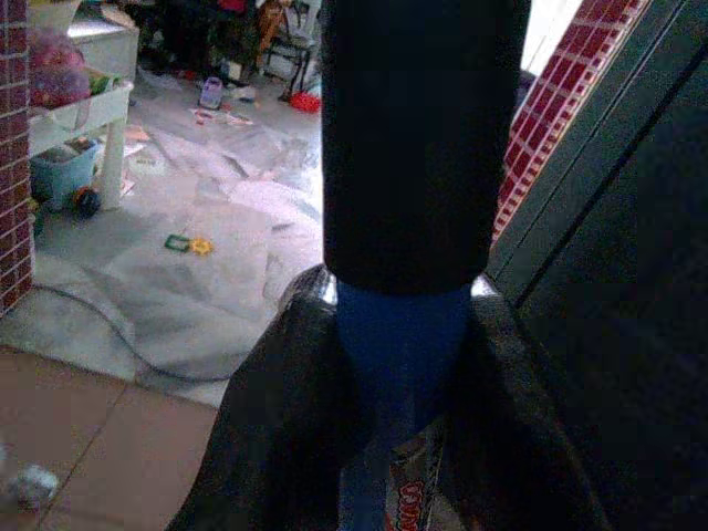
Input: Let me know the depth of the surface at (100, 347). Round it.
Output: ~106 cm.
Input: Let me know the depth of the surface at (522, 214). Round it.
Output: ~79 cm.
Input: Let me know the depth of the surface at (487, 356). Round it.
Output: ~7 cm.
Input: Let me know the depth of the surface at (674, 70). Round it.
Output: ~64 cm.
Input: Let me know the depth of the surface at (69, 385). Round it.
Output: ~96 cm.
